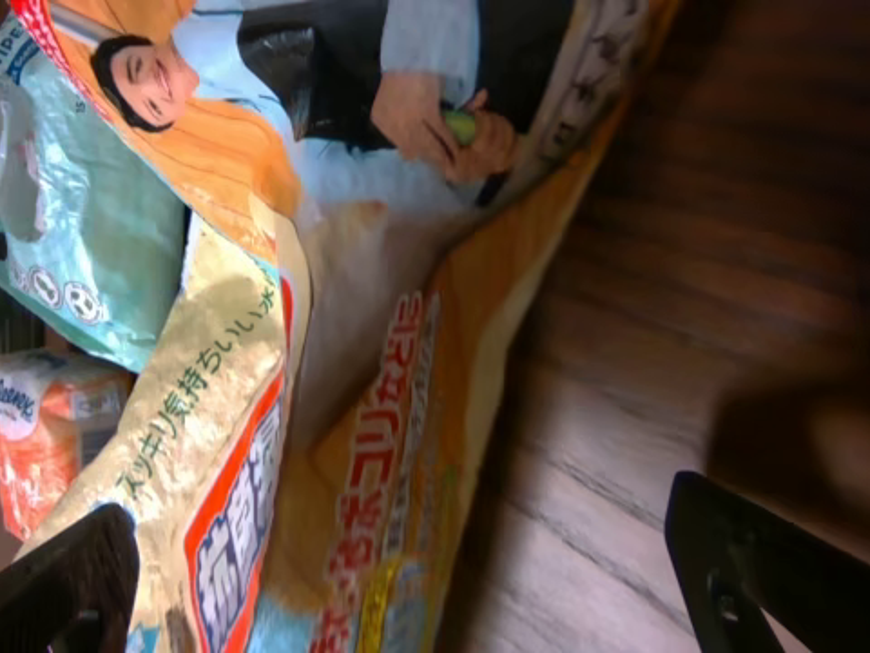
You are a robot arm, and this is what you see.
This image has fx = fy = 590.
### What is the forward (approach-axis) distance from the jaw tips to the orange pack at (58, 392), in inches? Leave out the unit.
3.8

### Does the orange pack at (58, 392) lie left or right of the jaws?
left

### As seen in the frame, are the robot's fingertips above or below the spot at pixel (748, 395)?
below

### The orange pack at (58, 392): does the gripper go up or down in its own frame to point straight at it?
down

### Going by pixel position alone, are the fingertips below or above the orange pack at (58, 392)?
below

